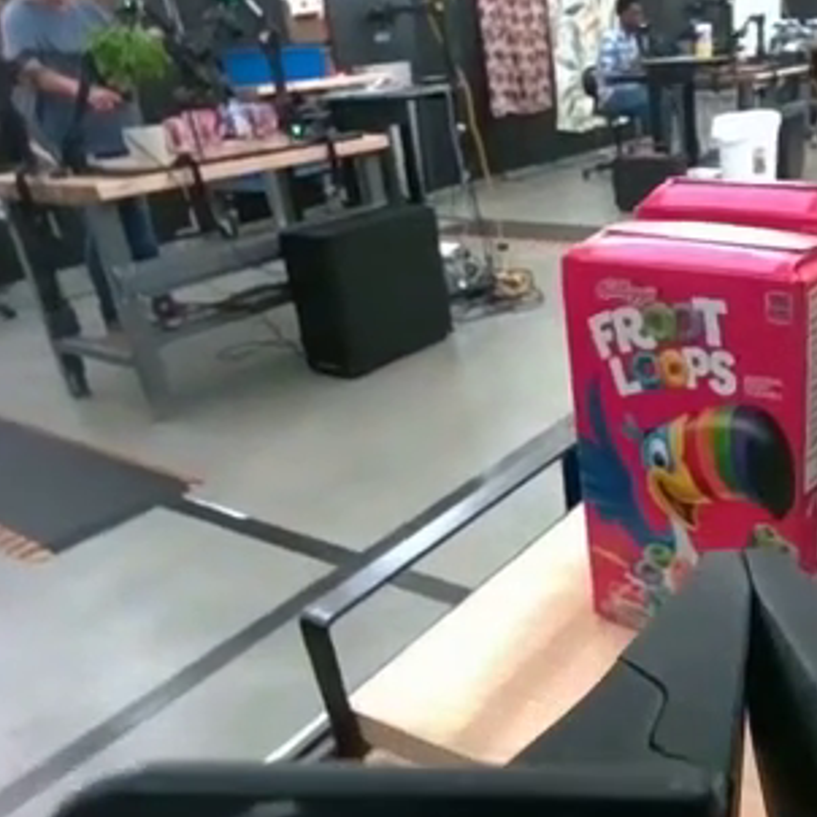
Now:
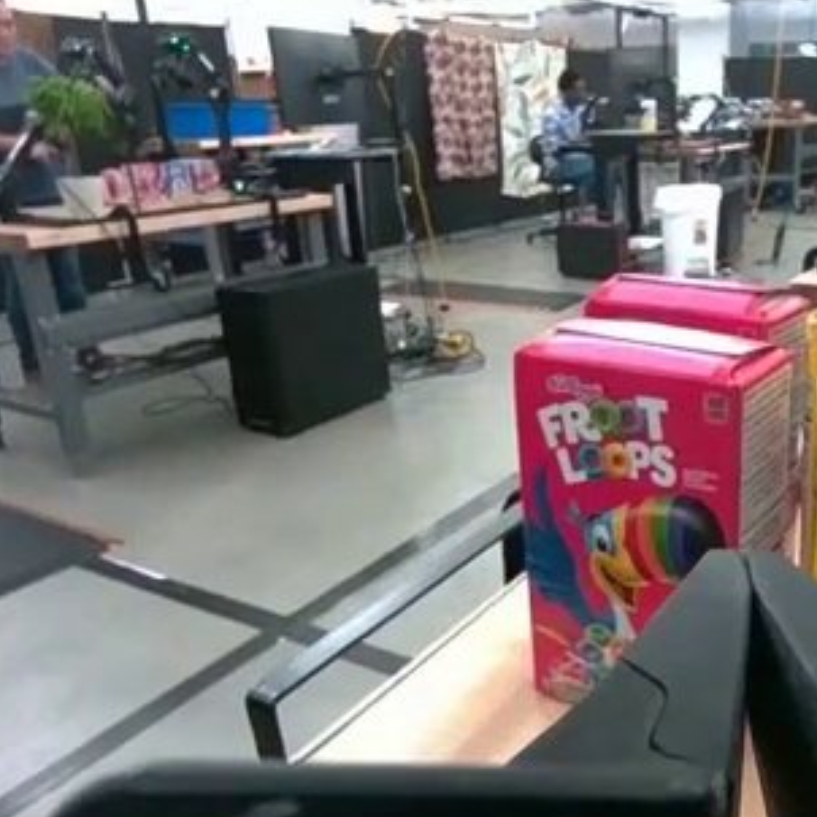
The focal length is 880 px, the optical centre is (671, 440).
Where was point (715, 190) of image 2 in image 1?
[774, 116]
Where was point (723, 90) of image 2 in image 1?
[781, 11]
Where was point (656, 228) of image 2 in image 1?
[714, 158]
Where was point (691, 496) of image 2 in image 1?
[754, 405]
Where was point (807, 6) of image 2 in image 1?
out of view
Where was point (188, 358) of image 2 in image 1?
[256, 304]
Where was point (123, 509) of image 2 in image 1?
[202, 452]
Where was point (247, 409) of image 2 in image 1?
[315, 353]
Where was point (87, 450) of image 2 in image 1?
[167, 395]
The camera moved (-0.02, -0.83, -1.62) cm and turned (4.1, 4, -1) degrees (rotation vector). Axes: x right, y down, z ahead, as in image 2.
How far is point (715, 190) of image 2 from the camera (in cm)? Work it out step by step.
Same point in image 1: (774, 116)
Lens distortion: small
Corrected for the turn = (774, 116) rotated by (-4.1, -4, 1) degrees = (715, 189)
Shift in y = 189 - 190 = -1 px, too small to triangulate
Depth ~ 549.1 cm
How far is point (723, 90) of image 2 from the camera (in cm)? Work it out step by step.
Same point in image 1: (781, 11)
Lens distortion: small
Corrected for the turn = (781, 11) rotated by (-4.1, -4, 1) degrees = (723, 90)
Shift in x = 723 - 723 = 0 px, too small to triangulate
Depth ~ 548.3 cm
